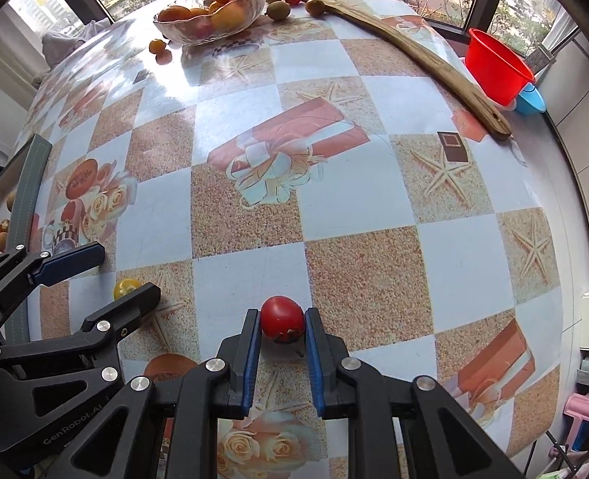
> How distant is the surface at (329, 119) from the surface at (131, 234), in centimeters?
15.7 centimeters
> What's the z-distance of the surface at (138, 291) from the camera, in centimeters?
11.6 centimeters
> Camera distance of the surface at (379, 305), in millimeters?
124 millimeters
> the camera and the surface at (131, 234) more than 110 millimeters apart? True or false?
true
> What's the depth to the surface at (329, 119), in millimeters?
154 millimeters
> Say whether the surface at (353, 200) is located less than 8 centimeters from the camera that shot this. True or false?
false
